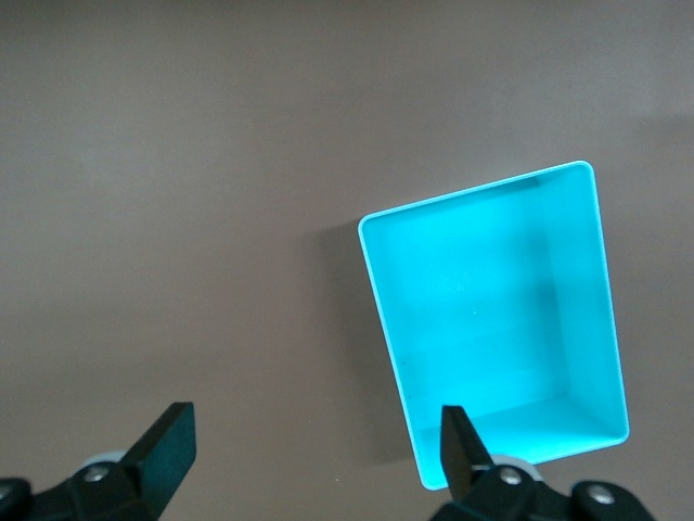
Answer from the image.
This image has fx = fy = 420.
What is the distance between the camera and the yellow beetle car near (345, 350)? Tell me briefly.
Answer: I can't see the yellow beetle car here.
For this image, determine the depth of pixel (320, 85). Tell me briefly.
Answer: The camera sees pixel (320, 85) at a depth of 0.484 m.
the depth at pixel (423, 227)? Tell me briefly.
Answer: From the viewpoint of this photo, pixel (423, 227) is 0.516 m away.
